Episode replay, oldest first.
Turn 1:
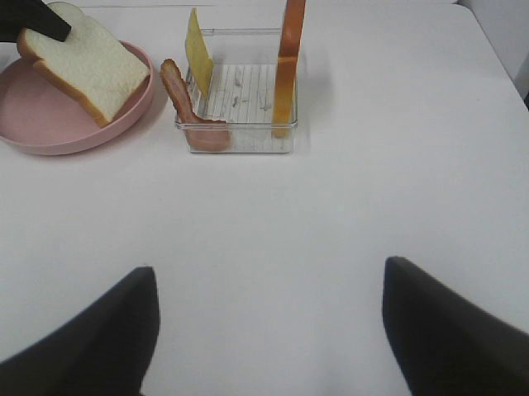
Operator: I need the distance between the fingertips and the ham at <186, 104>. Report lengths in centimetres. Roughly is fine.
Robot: 35 cm
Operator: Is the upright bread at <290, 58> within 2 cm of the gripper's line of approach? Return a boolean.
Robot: false
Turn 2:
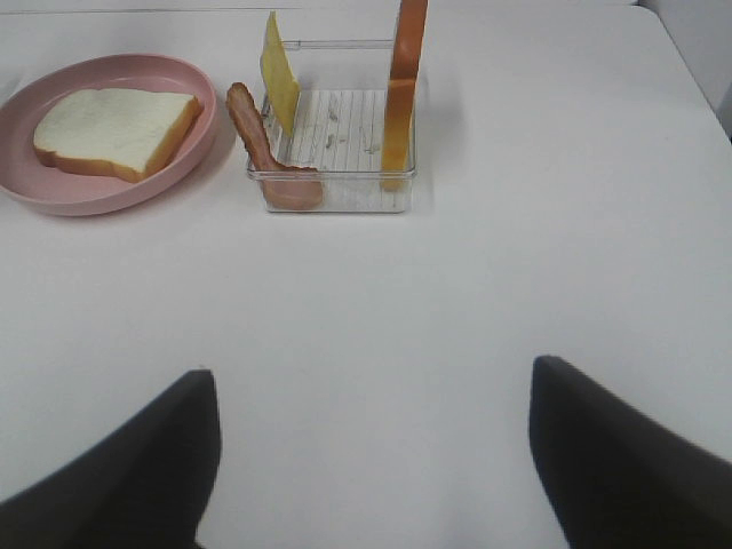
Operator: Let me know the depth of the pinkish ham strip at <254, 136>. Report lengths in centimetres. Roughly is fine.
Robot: 44 cm
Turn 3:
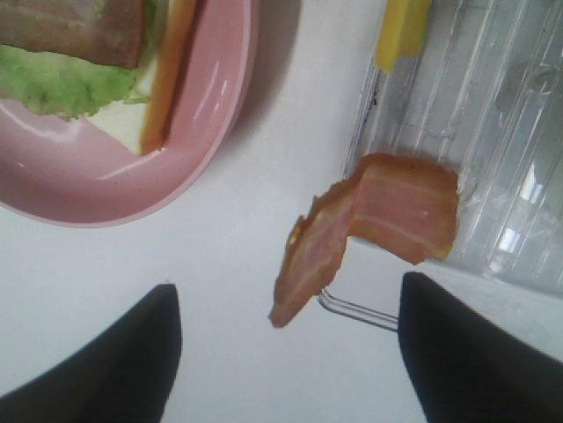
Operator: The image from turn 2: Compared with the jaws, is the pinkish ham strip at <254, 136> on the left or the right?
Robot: left
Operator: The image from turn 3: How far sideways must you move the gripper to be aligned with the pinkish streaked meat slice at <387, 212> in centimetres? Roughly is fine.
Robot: right: 5 cm
